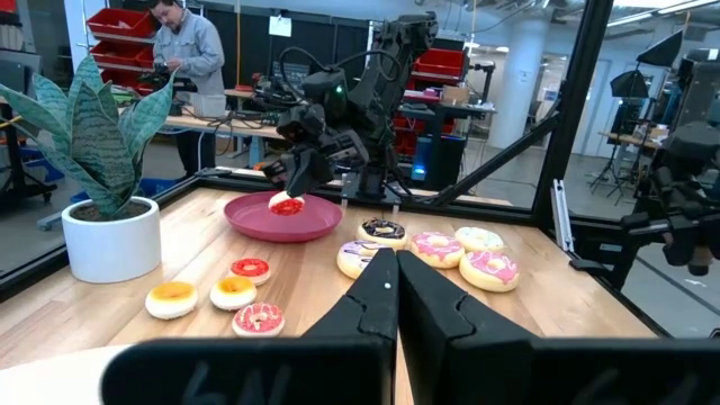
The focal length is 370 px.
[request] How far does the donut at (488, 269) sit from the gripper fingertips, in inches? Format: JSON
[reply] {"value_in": 17}
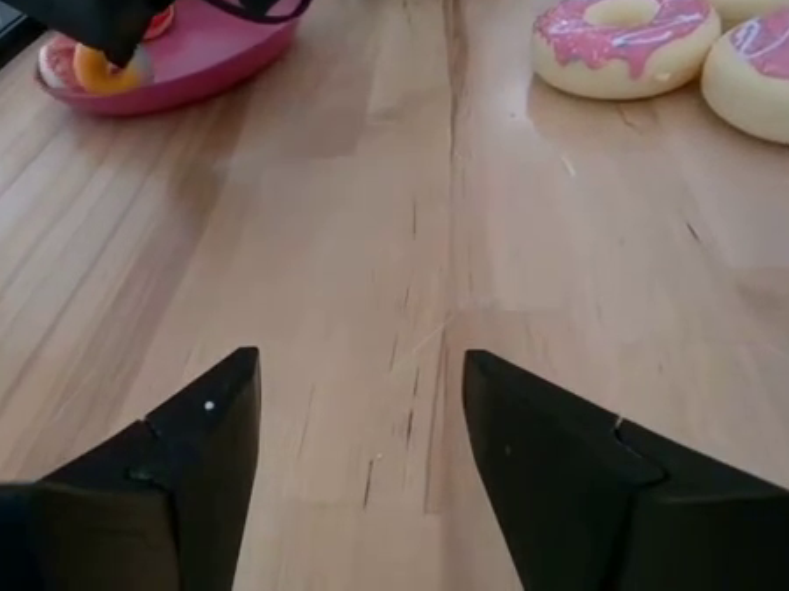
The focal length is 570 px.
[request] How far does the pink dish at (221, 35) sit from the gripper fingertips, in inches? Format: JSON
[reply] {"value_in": 15}
